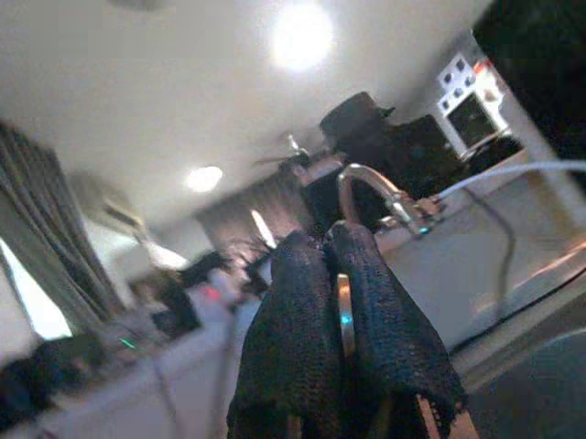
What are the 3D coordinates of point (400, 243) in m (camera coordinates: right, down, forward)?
(0.165, 0.037, 0.583)

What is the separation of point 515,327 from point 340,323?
2.011ft

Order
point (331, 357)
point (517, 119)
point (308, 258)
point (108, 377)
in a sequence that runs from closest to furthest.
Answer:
point (331, 357), point (308, 258), point (108, 377), point (517, 119)

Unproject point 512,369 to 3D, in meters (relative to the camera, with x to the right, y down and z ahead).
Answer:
(0.287, 0.199, 0.487)

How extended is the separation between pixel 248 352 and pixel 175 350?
520mm

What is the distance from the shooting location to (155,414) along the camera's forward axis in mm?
517

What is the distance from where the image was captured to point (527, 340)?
516mm

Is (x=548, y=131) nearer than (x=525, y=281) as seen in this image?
Yes

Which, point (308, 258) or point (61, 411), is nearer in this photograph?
point (308, 258)

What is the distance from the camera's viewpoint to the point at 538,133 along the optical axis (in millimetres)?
538

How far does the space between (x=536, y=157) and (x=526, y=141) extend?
0.095 ft

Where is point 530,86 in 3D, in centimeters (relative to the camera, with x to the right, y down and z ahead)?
(32.8, -18.8, 51.2)

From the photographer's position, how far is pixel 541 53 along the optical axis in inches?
18.78

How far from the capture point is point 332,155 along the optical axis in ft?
2.622

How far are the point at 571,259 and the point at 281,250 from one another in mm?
699

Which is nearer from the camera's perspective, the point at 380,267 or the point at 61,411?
the point at 380,267

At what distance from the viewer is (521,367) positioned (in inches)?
19.19

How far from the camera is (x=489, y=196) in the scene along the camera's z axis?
616 mm

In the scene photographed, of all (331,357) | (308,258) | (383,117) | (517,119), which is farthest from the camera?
(383,117)

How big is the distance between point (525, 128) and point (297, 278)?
24.39 inches

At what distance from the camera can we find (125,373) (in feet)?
1.658

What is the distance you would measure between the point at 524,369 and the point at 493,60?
437 millimetres

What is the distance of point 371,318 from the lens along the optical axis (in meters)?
0.063
